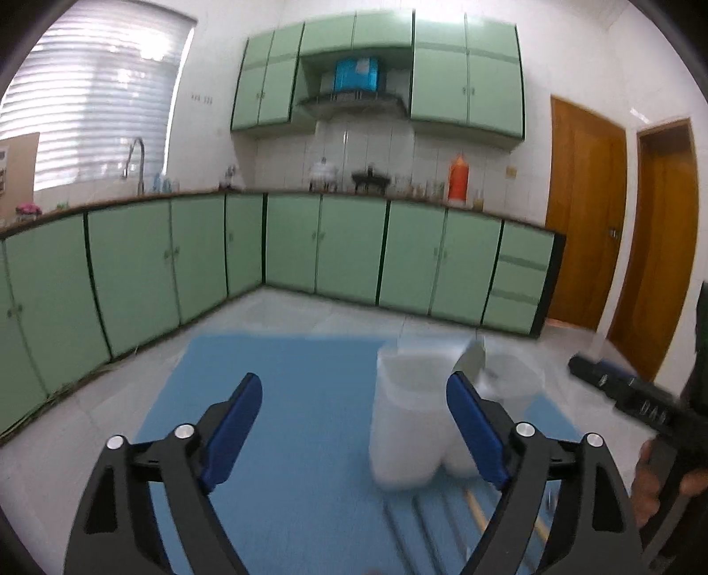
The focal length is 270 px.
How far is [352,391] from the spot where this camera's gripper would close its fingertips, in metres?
0.237

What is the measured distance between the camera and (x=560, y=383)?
1155 mm

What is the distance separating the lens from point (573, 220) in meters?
1.635

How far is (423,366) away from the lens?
22.9 cm

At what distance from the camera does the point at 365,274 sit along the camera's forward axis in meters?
1.840

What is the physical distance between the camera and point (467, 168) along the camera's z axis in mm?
1446

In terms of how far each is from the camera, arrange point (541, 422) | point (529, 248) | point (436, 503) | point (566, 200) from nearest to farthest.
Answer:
1. point (436, 503)
2. point (541, 422)
3. point (529, 248)
4. point (566, 200)

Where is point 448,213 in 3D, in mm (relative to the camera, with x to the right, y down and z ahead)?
(574, -534, 1520)

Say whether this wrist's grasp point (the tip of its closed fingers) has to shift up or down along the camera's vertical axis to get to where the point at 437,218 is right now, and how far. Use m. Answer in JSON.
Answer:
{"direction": "up", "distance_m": 0.539}

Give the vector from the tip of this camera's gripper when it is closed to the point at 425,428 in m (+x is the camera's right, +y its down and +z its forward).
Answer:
(0.053, 0.059, 0.049)

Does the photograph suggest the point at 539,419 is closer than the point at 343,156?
Yes

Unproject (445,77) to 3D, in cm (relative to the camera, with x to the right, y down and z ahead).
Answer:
(61.5, -148.8, 126.7)

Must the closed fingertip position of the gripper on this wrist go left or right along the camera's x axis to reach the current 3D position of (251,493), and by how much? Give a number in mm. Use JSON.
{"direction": "left", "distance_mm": 93}

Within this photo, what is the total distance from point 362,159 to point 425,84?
879 millimetres

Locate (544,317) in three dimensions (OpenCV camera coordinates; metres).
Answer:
(1.284, 0.107, 1.498)

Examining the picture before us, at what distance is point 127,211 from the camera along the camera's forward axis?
0.869 meters

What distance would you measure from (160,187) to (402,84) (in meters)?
2.050

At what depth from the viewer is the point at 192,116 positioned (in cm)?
145.4

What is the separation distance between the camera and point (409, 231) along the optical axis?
1.636 meters

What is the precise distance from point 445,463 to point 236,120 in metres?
2.609

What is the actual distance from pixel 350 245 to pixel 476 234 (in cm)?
82.6

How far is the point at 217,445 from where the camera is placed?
0.218 ft

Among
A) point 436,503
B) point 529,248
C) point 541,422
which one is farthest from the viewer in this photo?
point 529,248

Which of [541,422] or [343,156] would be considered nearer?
[541,422]

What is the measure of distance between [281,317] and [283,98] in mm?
1693

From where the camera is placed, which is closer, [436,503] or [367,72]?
[436,503]

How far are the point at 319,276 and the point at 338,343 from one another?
1.532m
